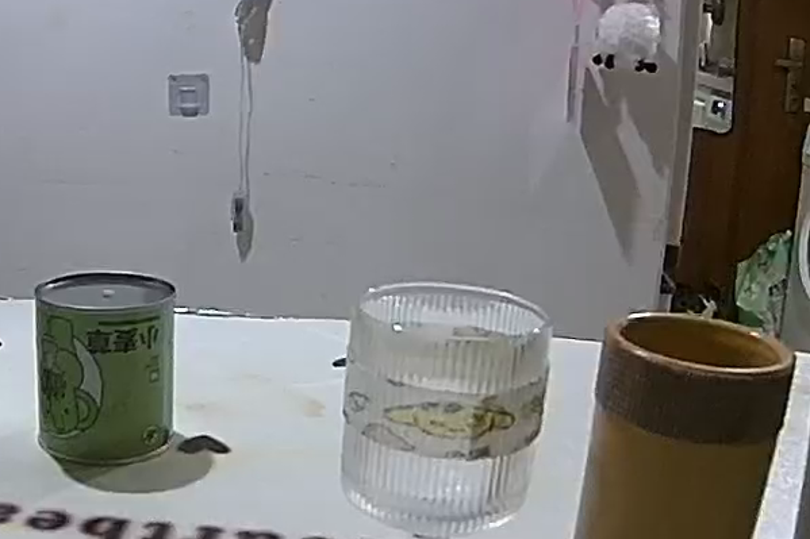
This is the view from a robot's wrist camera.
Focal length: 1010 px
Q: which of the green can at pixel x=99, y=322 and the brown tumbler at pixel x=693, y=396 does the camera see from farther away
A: Farther: the green can
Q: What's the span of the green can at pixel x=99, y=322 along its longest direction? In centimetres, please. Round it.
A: Around 10 centimetres long.
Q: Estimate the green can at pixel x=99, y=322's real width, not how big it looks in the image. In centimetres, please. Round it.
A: 7 centimetres or so.
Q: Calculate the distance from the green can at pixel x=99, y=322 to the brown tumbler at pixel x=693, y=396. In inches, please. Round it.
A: approx 11 inches
